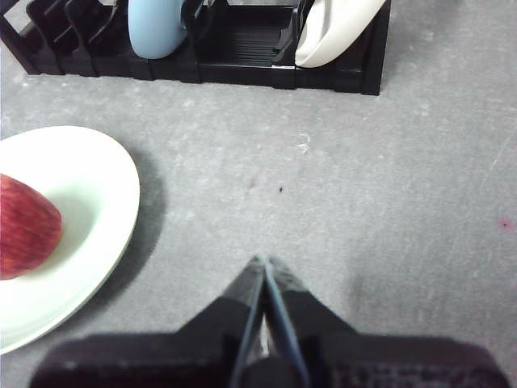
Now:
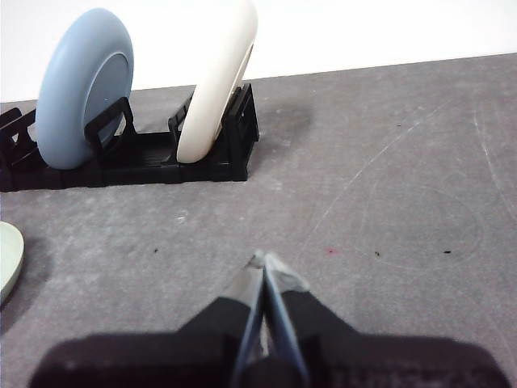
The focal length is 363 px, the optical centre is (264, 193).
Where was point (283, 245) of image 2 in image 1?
[439, 205]
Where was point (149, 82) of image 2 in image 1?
out of view
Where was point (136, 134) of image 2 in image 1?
[229, 6]
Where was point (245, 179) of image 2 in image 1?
[377, 92]
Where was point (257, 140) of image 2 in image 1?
[386, 25]
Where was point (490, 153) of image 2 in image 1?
out of view
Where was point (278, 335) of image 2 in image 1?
on the gripper
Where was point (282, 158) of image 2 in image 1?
[424, 61]
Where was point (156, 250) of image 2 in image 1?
[281, 190]
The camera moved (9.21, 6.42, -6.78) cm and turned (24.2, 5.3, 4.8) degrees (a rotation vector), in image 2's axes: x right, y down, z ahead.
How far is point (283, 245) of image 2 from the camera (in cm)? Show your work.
Same point in image 1: (439, 205)
Lens distortion: small
Without the rotation = (439, 205) rotated by (-24.2, -5.3, -4.8) degrees = (421, 351)
Disparity in x = 421 - 283 = 138 px
Pixels from centre = 421 - 264 = 157 px
Depth = (focal length * move right - pixels from centre * move ahead) / disparity = (363 * 9.21 - 157 * (-6.78)) / 138 = (3343.23 - (-1064.46)) / 138 = 4407.69 / 138 = 31.9 cm
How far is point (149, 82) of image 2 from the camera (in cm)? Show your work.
Same point in image 1: out of view, so can't triangulate
Depth by eye: about 78.4 cm
